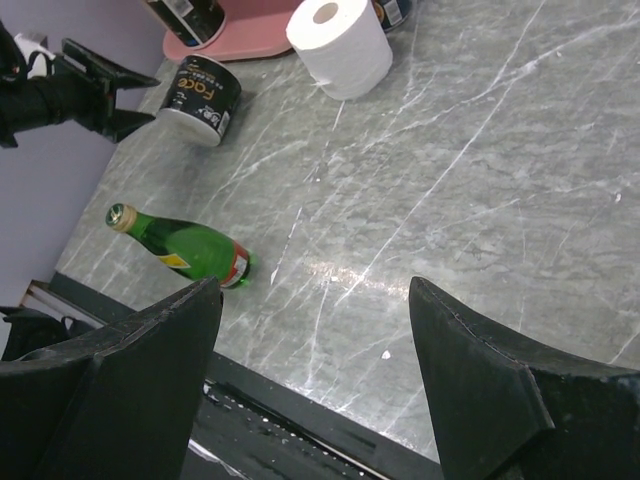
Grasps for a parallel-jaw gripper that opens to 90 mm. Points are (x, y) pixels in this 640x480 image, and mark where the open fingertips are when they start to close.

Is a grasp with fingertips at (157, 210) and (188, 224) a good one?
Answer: No

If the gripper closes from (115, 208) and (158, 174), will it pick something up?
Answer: No

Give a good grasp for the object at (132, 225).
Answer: [[133, 244], [151, 209]]

